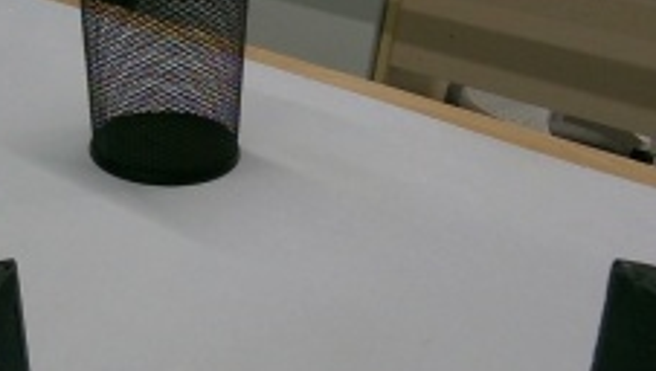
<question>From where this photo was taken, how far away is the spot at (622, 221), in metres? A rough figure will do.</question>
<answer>Close to 0.35 metres.</answer>
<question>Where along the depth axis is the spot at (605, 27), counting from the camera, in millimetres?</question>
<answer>About 1358 millimetres.</answer>
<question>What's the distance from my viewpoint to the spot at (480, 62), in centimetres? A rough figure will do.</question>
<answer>Roughly 150 centimetres from the viewpoint.</answer>
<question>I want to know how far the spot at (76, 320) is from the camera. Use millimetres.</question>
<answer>220 millimetres, roughly.</answer>
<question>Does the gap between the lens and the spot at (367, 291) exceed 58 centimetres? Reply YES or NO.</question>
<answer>NO</answer>
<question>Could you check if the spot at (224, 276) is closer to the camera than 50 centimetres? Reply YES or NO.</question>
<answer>YES</answer>
